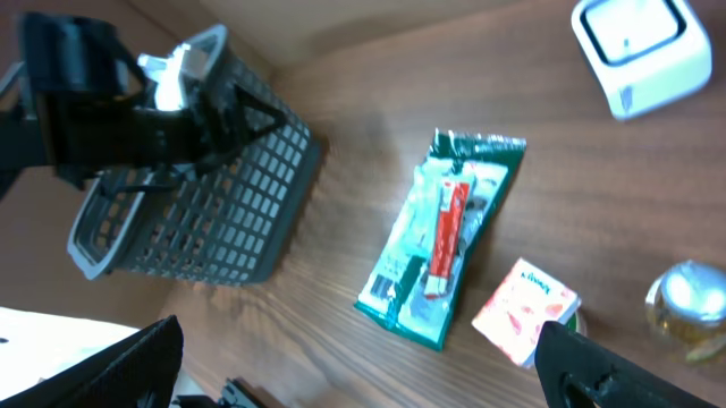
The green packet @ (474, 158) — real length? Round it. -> roughly 12 inches
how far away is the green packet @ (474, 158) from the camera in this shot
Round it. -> roughly 20 inches
